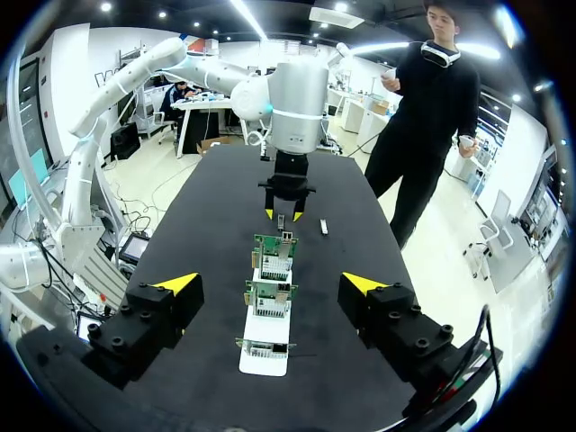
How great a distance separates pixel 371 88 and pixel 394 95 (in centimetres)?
83.2

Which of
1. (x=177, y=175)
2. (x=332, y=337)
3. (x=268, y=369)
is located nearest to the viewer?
(x=268, y=369)

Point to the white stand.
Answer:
[267, 354]

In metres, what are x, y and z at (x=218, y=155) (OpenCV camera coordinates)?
(-0.251, -0.234, 0.762)

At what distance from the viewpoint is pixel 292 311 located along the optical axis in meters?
0.325

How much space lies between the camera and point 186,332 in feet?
0.886

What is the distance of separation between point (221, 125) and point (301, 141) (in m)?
2.860

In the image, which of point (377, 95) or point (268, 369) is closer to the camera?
point (268, 369)

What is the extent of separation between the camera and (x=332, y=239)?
1.516ft

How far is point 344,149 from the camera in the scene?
287.2 centimetres

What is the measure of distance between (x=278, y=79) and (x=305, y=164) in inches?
7.37

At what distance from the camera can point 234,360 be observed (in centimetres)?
24.5

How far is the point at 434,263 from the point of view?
129.2 centimetres

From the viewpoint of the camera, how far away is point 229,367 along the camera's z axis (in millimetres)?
233

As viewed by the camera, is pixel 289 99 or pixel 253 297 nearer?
pixel 253 297

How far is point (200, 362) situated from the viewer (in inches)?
9.10

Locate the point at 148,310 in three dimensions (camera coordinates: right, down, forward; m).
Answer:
(-0.059, 0.046, 0.063)

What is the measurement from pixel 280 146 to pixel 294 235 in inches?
8.76
